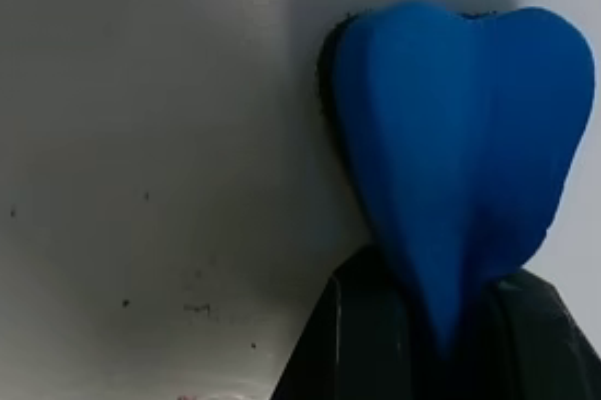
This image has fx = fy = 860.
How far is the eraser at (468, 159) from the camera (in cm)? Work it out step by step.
Physical size ~ 3.3 cm
Endpoints: (364, 202), (590, 110)
Size in pixels = sqrt((590 - 364)**2 + (202 - 110)**2) = 244 px
Depth = focal length * physical size / size in pixels = 860 * 3.3 / 244 = 11.6 cm
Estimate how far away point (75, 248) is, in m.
0.12
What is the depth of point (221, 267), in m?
0.13
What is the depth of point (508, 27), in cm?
11.1
